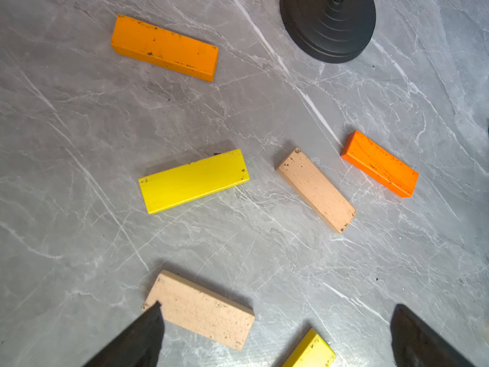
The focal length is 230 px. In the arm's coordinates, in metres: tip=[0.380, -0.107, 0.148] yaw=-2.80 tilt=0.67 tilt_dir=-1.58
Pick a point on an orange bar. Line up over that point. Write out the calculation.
Orange bar: at (362, 152)
Going straight down, the gripper lands at: (243, 264)
Gap right in the image ≈ 0.122 m
Gap up in the image ≈ 0.105 m
Image right, in the arm's axes = (cos(yaw), sin(yaw)) = (cos(-2.80), sin(-2.80)) = (-0.942, -0.335)
Image up, in the arm's axes = (-sin(yaw), cos(yaw)) = (0.335, -0.942)
Move = gap right × image right + gap up × image up = 0.122 × (-0.942, -0.335) + 0.105 × (0.335, -0.942) = (-0.080, -0.140) m
Target = tip + move = (0.380, -0.107) + (-0.080, -0.140) = (0.300, -0.247) m
Length of the move = √((-0.080)² + (-0.140)²) = 0.161 m
Lined up before moving (within 0.02 m)? 0.161 ≥ 0.02, so no
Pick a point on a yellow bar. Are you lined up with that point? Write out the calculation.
Yellow bar: at (178, 185)
Going straight down, the gripper lands at: (243, 264)
Gap right in the image ≈ -0.058 m
Gap up in the image ≈ 0.065 m
Image right, in the arm's axes = (cos(yaw), sin(yaw)) = (cos(-2.80), sin(-2.80)) = (-0.942, -0.335)
Image up, in the arm's axes = (-sin(yaw), cos(yaw)) = (0.335, -0.942)
Move = gap right × image right + gap up × image up = -0.058 × (-0.942, -0.335) + 0.065 × (0.335, -0.942) = (0.076, -0.042) m
Target = tip + move = (0.380, -0.107) + (0.076, -0.042) = (0.456, -0.149) m
Length of the move = √(0.076² + (-0.042)²) = 0.087 m
Lined up (within 0.02 m)? 0.087 ≥ 0.02, so no
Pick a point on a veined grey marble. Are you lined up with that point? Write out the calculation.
Veined grey marble: at (74, 118)
Going straight down, the gripper lands at: (243, 264)
Gap right in the image ≈ -0.146 m
Gap up in the image ≈ 0.119 m
Image right, in the arm's axes = (cos(yaw), sin(yaw)) = (cos(-2.80), sin(-2.80)) = (-0.942, -0.335)
Image up, in the arm's axes = (-sin(yaw), cos(yaw)) = (0.335, -0.942)
Move = gap right × image right + gap up × image up = -0.146 × (-0.942, -0.335) + 0.119 × (0.335, -0.942) = (0.177, -0.063) m
Target = tip + move = (0.380, -0.107) + (0.177, -0.063) = (0.557, -0.170) m
Length of the move = √(0.177² + (-0.063)²) = 0.188 m
Lined up (within 0.02 m)? 0.188 ≥ 0.02, so no
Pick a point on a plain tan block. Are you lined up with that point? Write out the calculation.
Plain tan block: at (194, 308)
Going straight down, the gripper lands at: (243, 264)
Gap right in the image ≈ -0.040 m
Gap up in the image ≈ -0.030 m
Image right, in the arm's axes = (cos(yaw), sin(yaw)) = (cos(-2.80), sin(-2.80)) = (-0.942, -0.335)
Image up, in the arm's axes = (-sin(yaw), cos(yaw)) = (0.335, -0.942)
Move = gap right × image right + gap up × image up = -0.040 × (-0.942, -0.335) + (-0.030) × (0.335, -0.942) = (0.028, 0.042) m
Target = tip + move = (0.380, -0.107) + (0.028, 0.042) = (0.408, -0.065) m
Length of the move = √(0.028² + 0.042²) = 0.050 m
Lined up (within 0.02 m)? 0.050 ≥ 0.02, so no
